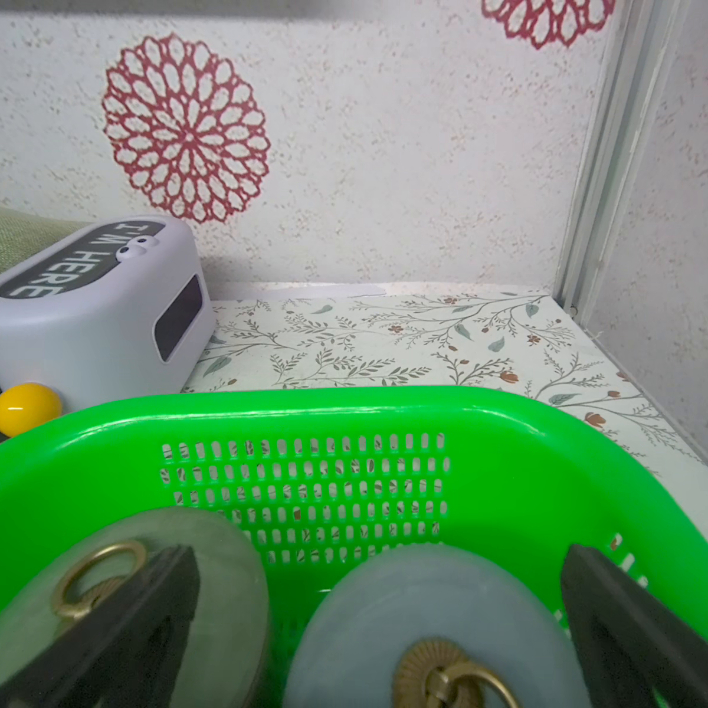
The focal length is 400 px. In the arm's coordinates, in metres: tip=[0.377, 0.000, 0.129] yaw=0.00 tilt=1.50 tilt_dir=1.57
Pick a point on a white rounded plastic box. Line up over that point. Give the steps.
White rounded plastic box: at (81, 331)
Going straight down, the gripper lands at: (382, 630)
Gap right in the picture ≈ -0.181 m
Gap up in the picture ≈ 0.152 m
Picture right, in the arm's axes = (cos(yaw), sin(yaw)) = (cos(0.00), sin(0.00)) = (1.000, 0.000)
Picture up, in the arm's axes = (-sin(yaw), cos(yaw)) = (0.000, 1.000)
Move = gap right × picture right + gap up × picture up = -0.181 × (1.000, 0.000) + 0.152 × (0.000, 1.000) = (-0.181, 0.152) m
Goal = tip + move = (0.377, 0.000) + (-0.181, 0.152) = (0.196, 0.152) m
Length of the move = √((-0.181)² + 0.152²) = 0.236 m
Already lined up (within 0.02 m)? 0.236 ≥ 0.02, so no
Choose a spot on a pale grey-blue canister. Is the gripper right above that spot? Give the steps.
Pale grey-blue canister: at (430, 612)
Going straight down, the gripper lands at: (382, 630)
Gap right in the picture ≈ 0.013 m
Gap up in the picture ≈ 0.004 m
Picture right, in the arm's axes = (cos(yaw), sin(yaw)) = (cos(0.00), sin(0.00)) = (1.000, 0.000)
Picture up, in the arm's axes = (-sin(yaw), cos(yaw)) = (0.000, 1.000)
Move = gap right × picture right + gap up × picture up = 0.013 × (1.000, 0.000) + 0.004 × (0.000, 1.000) = (0.013, 0.004) m
Goal = tip + move = (0.377, 0.000) + (0.013, 0.004) = (0.390, 0.004) m
Length of the move = √(0.013² + 0.004²) = 0.014 m
Lined up (within 0.02 m)? 0.014 < 0.02, so yes
